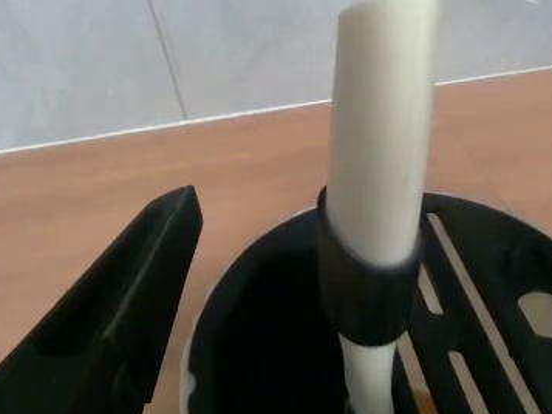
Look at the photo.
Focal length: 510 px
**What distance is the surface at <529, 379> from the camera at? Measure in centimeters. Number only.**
13.4

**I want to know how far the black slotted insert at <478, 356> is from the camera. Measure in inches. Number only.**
5.6

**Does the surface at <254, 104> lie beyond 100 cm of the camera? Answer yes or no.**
no

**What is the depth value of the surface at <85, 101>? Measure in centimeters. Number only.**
63.7

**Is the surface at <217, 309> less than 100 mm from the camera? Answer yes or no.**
no

